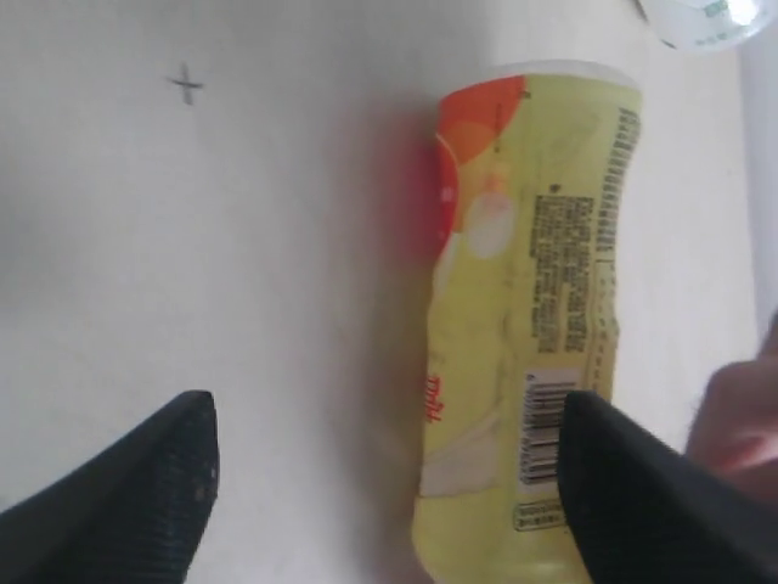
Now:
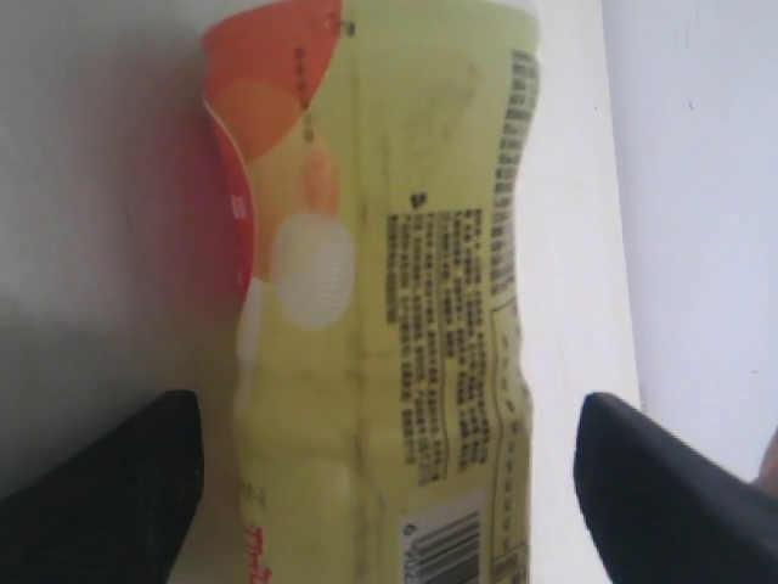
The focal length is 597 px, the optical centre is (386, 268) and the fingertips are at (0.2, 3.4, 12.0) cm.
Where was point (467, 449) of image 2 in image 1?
[570, 338]
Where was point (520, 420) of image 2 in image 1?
[608, 333]
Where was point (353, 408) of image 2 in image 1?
[504, 302]
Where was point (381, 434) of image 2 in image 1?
[519, 319]
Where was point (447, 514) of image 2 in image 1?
[555, 376]
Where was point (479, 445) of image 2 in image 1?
[579, 339]
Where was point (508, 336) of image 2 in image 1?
[606, 280]
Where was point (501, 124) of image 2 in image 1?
[610, 150]
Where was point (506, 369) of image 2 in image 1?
[601, 299]
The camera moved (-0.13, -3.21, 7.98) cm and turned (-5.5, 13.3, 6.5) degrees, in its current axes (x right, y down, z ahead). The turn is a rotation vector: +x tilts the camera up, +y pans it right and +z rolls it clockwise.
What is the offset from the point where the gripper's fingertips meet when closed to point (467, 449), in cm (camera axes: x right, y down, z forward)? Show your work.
Match in image 1: (570, 338)
Lens distortion: small
With the camera's turn undone = (570, 338) rotated by (5.5, -13.3, -6.5) degrees = (429, 266)
Shift in y = 266 - 449 = -183 px
Pixels from centre = 266 - 268 = -2 px
Depth = (focal length * move down - pixels from centre * move ahead) / shift = (597 * (-3.21) - (-2) * 7.98) / (-183) = (-1916.37 - (-15.96)) / (-183) = -1900.41 / (-183) = 10.4 cm
Right of the camera = (x - centre x) * depth / focal length = (467 - 386) * 10.4 / 597 = 1.4 cm
Down from the camera = (y - centre y) * depth / focal length = (449 - 268) * 10.4 / 597 = 3.2 cm
Offset = (right, down, depth) - fingertips = (1.4, 3.2, 10.4) - (0.2, 3.4, 12.0) = (1.2, -0.2, -1.6) cm
Between the fingers? yes
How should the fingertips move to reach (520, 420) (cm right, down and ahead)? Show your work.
Match in image 1: (608, 333)
Lens distortion: small
With the camera's turn undone = (608, 333) rotated by (5.5, -13.3, -6.5) degrees = (462, 257)
Shift in y = 257 - 420 = -163 px
Pixels from centre = 257 - 268 = -11 px
Depth = (focal length * move down - pixels from centre * move ahead) / shift = (597 * (-3.21) - (-11) * 7.98) / (-163) = (-1916.37 - (-87.78)) / (-163) = -1828.59 / (-163) = 11.2 cm
Right of the camera = (x - centre x) * depth / focal length = (520 - 386) * 11.2 / 597 = 2.5 cm
Down from the camera = (y - centre y) * depth / focal length = (420 - 268) * 11.2 / 597 = 2.9 cm
Offset = (right, down, depth) - fingertips = (2.5, 2.9, 11.2) - (0.2, 3.4, 12.0) = (2.3, -0.5, -0.8) cm
Between the fingers? maybe
